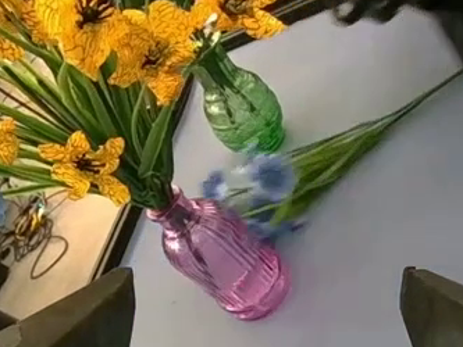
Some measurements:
### Find the true width of the pink vase.
2.3 inches

### What is the distance between the camera and the pink vase?
12.9 inches

